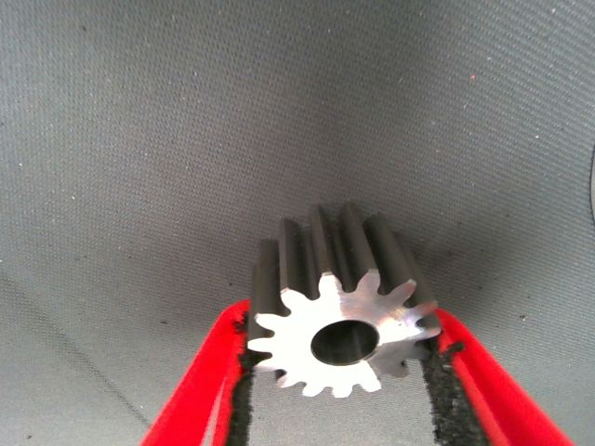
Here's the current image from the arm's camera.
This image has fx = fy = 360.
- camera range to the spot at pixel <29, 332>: 103 millimeters.
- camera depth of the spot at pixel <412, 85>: 72 millimeters.
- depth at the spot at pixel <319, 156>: 79 millimeters.
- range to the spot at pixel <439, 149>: 80 millimeters.
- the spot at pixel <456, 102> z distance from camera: 75 millimeters.
